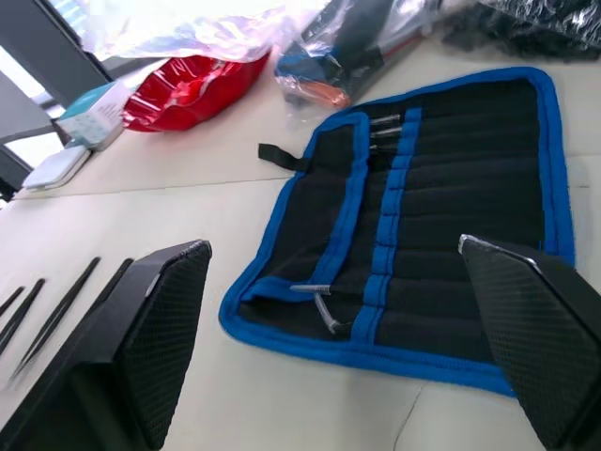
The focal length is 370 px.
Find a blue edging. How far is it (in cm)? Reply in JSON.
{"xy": [392, 361], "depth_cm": 15.6}
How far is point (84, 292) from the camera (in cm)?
32.3
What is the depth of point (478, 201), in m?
0.183
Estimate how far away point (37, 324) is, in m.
0.322
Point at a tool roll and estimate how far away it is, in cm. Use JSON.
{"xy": [355, 281], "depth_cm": 18.7}
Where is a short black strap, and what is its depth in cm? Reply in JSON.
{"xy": [269, 152], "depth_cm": 32.2}
